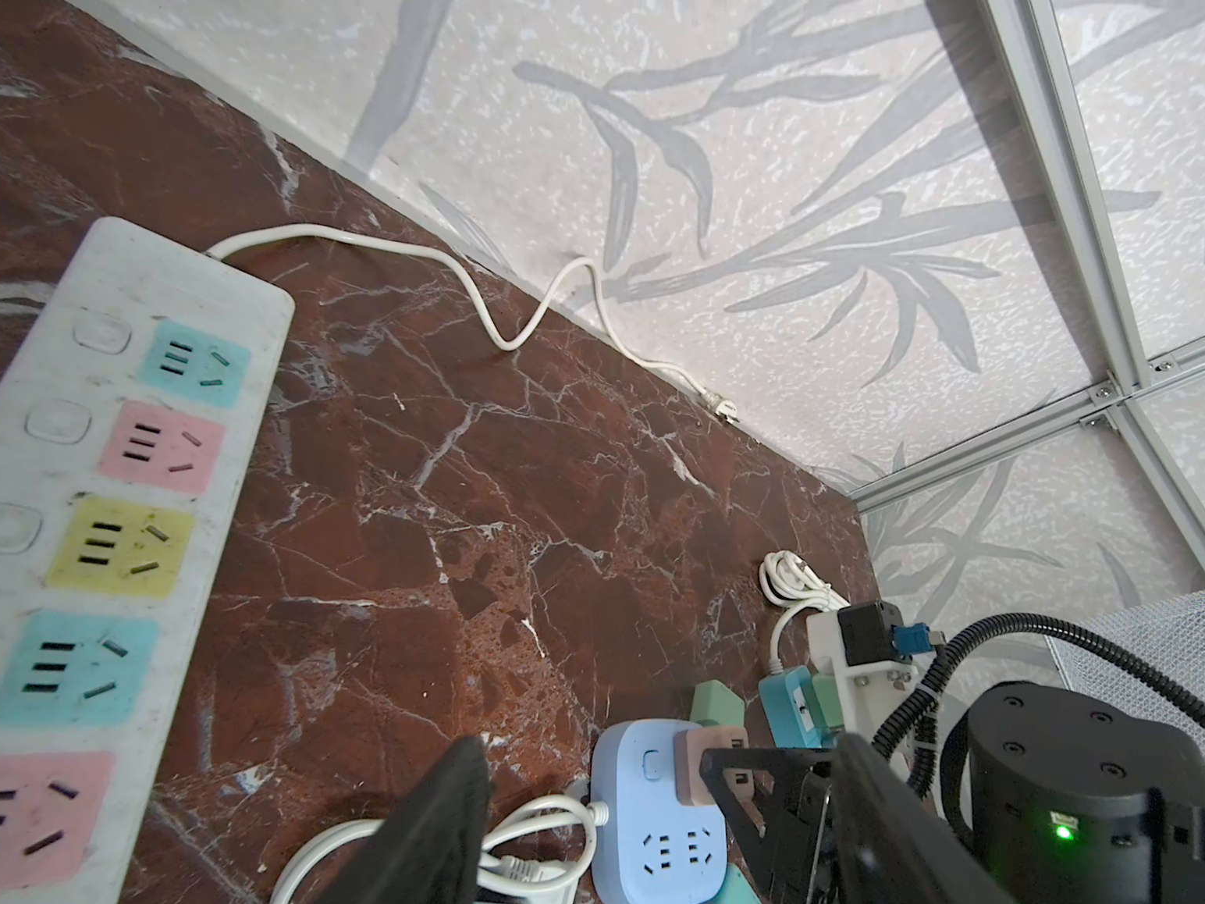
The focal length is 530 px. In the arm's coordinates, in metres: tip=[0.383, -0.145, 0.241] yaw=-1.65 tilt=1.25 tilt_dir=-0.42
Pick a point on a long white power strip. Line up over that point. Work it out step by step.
Long white power strip: at (78, 515)
Where the gripper would land: (270, 843)
Error right in the image ≈ -0.109 m
Error up in the image ≈ 0.091 m
Image right, in the arm's axes = (cos(yaw), sin(yaw)) = (cos(-1.65), sin(-1.65)) = (-0.079, -0.997)
Image up, in the arm's axes = (-sin(yaw), cos(yaw)) = (0.997, -0.079)
Move = error right · image right + error up · image up = -0.109 · (-0.079, -0.997) + 0.091 · (0.997, -0.079) = (0.099, 0.101) m
Goal = tip + move = (0.383, -0.145) + (0.099, 0.101) = (0.482, -0.044) m
Distance to move = √(0.099² + 0.101²) = 0.141 m
Lined up before the move (within 0.02 m)? 0.141 ≥ 0.02, so no
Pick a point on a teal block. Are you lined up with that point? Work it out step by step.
Teal block: at (718, 707)
Where the gripper would land: (270, 843)
Error right in the image ≈ 0.267 m
Error up in the image ≈ 0.090 m
Image right, in the arm's axes = (cos(yaw), sin(yaw)) = (cos(-1.65), sin(-1.65)) = (-0.079, -0.997)
Image up, in the arm's axes = (-sin(yaw), cos(yaw)) = (0.997, -0.079)
Move = error right · image right + error up · image up = 0.267 · (-0.079, -0.997) + 0.090 · (0.997, -0.079) = (0.069, -0.273) m
Goal = tip + move = (0.383, -0.145) + (0.069, -0.273) = (0.452, -0.418) m
Distance to move = √(0.069² + (-0.273)²) = 0.282 m
Lined up (within 0.02 m)? 0.282 ≥ 0.02, so no
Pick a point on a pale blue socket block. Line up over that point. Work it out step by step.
Pale blue socket block: at (78, 665)
Where the gripper would land: (270, 843)
Error right in the image ≈ -0.085 m
Error up in the image ≈ 0.044 m
Image right, in the arm's axes = (cos(yaw), sin(yaw)) = (cos(-1.65), sin(-1.65)) = (-0.079, -0.997)
Image up, in the arm's axes = (-sin(yaw), cos(yaw)) = (0.997, -0.079)
Move = error right · image right + error up · image up = -0.085 · (-0.079, -0.997) + 0.044 · (0.997, -0.079) = (0.051, 0.081) m
Goal = tip + move = (0.383, -0.145) + (0.051, 0.081) = (0.434, -0.064) m
Distance to move = √(0.051² + 0.081²) = 0.096 m
Lined up before the move (within 0.02 m)? 0.096 ≥ 0.02, so no
